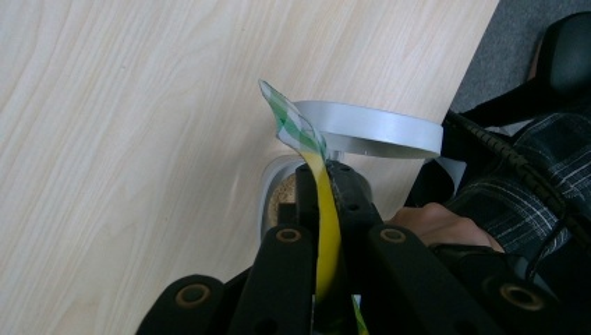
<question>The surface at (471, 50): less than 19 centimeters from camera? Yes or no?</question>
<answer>No</answer>
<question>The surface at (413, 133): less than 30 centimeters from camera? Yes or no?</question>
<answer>Yes</answer>
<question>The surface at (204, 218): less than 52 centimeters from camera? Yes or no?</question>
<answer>Yes</answer>
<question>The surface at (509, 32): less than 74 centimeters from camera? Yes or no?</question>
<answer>No</answer>
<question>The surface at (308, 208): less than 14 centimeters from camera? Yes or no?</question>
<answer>Yes</answer>
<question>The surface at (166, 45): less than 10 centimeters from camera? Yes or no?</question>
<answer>No</answer>
